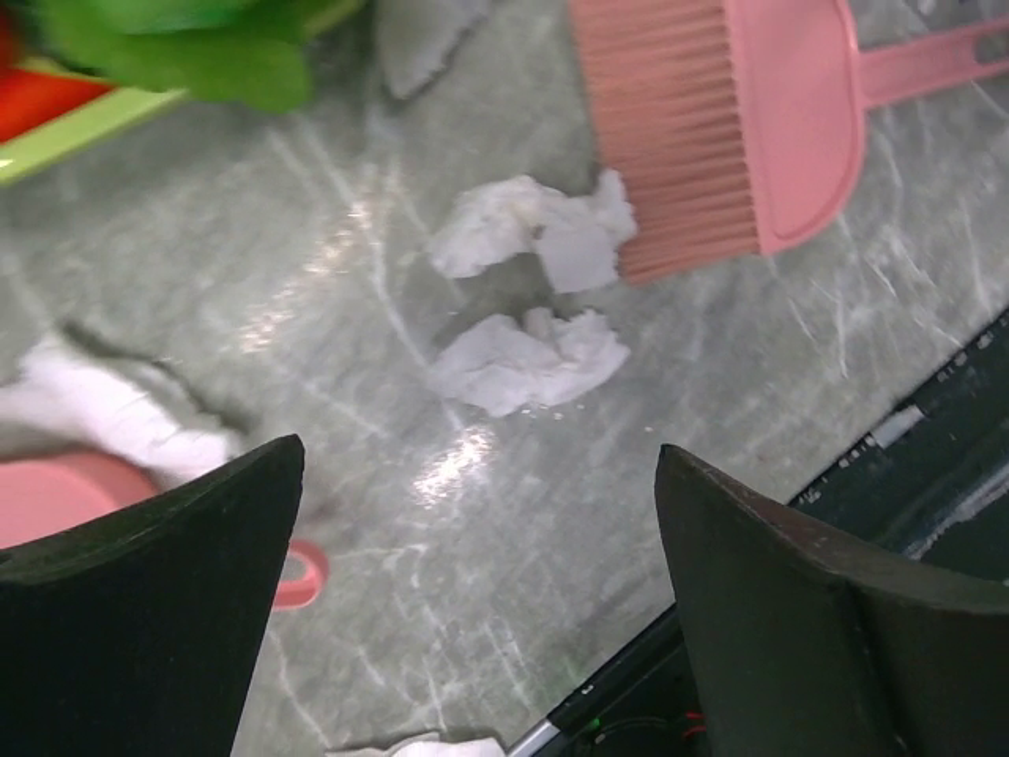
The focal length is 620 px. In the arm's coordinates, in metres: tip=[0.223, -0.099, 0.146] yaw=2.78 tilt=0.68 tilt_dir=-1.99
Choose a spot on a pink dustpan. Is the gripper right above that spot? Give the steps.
Pink dustpan: at (51, 495)
Going straight down, the gripper lands at: (477, 367)
Offset right in the picture ~ -0.185 m
Offset up in the picture ~ -0.055 m
Picture right, in the arm's axes = (cos(yaw), sin(yaw)) = (cos(2.78), sin(2.78)) = (-0.935, 0.354)
Picture up, in the arm's axes = (-sin(yaw), cos(yaw)) = (-0.354, -0.935)
Move = offset right * picture right + offset up * picture up = -0.185 * (-0.935, 0.354) + (-0.055) * (-0.354, -0.935) = (0.192, -0.014) m
New position = tip + move = (0.223, -0.099) + (0.192, -0.014) = (0.415, -0.113) m
Distance to move = sqrt(0.192**2 + (-0.014)**2) = 0.193 m
Lined up (within 0.02 m)? 0.193 >= 0.02, so no
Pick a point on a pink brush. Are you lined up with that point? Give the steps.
Pink brush: at (730, 103)
Going straight down, the gripper lands at: (477, 367)
Offset right in the picture ~ 0.106 m
Offset up in the picture ~ 0.112 m
Picture right, in the arm's axes = (cos(yaw), sin(yaw)) = (cos(2.78), sin(2.78)) = (-0.935, 0.354)
Picture up, in the arm's axes = (-sin(yaw), cos(yaw)) = (-0.354, -0.935)
Move = offset right * picture right + offset up * picture up = 0.106 * (-0.935, 0.354) + 0.112 * (-0.354, -0.935) = (-0.139, -0.067) m
New position = tip + move = (0.223, -0.099) + (-0.139, -0.067) = (0.084, -0.166) m
Distance to move = sqrt((-0.139)**2 + (-0.067)**2) = 0.154 m
Lined up (within 0.02 m)? 0.154 >= 0.02, so no
